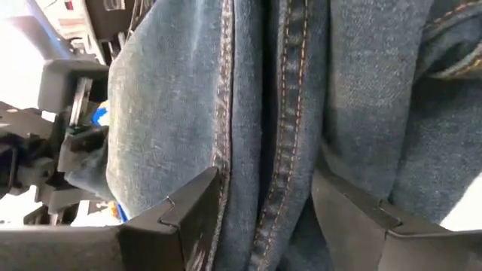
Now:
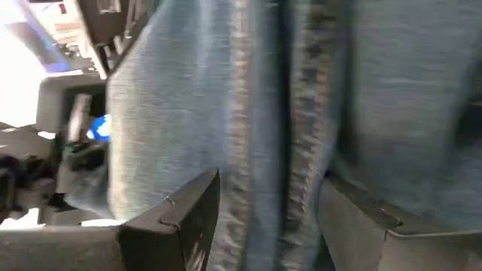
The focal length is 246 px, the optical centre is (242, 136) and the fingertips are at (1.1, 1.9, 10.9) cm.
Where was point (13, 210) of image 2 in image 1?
[14, 186]
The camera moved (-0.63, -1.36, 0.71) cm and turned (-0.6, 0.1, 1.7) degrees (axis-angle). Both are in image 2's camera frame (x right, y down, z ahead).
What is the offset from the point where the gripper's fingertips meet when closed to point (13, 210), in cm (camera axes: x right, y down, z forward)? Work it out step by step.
In image 1: (14, 186)
Lens distortion: small
With the camera's turn undone = (14, 186) rotated by (0.6, -0.1, -1.7) degrees = (15, 190)
Parallax in y = 190 - 210 = -20 px
Pixels from centre = 190 - 136 = 54 px
Depth = (focal length × move down - pixels from centre × move ahead) / parallax = (246 × (-1.36) - 54 × 0.71) / (-20) = (-334.56 - 38.34) / (-20) = -372.9 / (-20) = 18.6 cm
Right of the camera ≈ -17.6 cm
Down from the camera ≈ 5.6 cm
From the fingertips = (right, down, depth) - fingertips = (-17.6, 5.6, 18.6) - (1.1, 1.9, 10.9) = (-18.7, 3.7, 7.7) cm
If I closed now, would that point be between the fingertips? no
